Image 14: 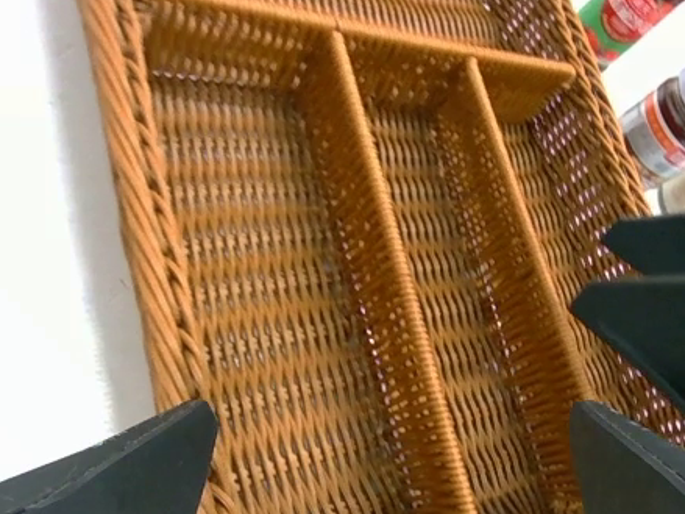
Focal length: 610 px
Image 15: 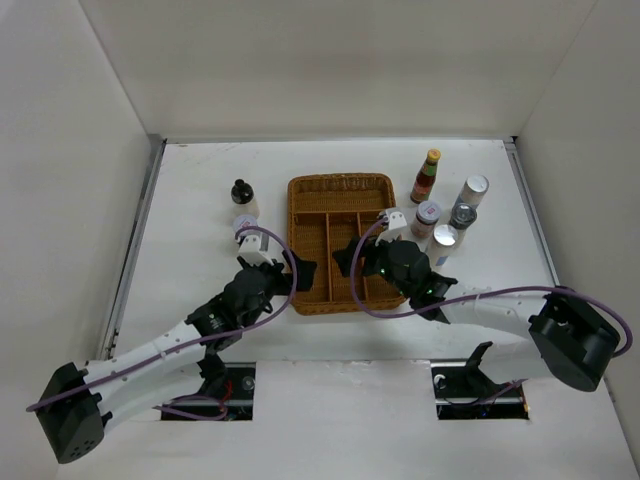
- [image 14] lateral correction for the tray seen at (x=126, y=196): left by 9 centimetres
